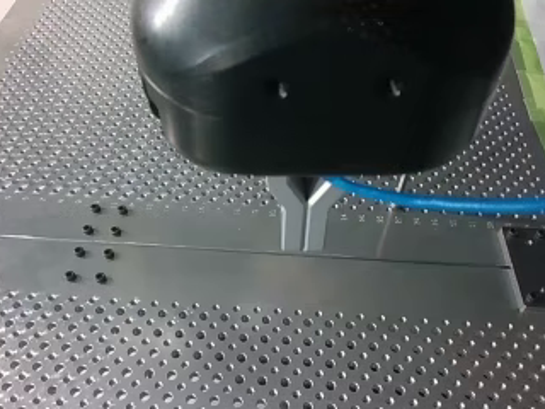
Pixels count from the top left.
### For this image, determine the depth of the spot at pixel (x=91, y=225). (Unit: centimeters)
It's 55.6 cm away.

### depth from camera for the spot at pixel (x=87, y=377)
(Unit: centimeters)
It's roughly 44.7 cm from the lens.

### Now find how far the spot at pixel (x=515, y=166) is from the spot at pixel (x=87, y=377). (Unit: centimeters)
My estimate is 53.3 cm.

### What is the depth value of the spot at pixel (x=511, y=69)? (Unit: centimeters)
I'd say 77.4 cm.

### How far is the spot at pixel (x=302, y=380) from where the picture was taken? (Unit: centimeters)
It's about 45.2 cm away.

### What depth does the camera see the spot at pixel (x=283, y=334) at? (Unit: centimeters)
I'd say 48.0 cm.

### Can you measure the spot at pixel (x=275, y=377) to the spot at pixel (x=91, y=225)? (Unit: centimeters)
About 25.8 cm apart.

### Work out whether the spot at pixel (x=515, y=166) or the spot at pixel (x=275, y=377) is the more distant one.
That would be the spot at pixel (x=515, y=166).

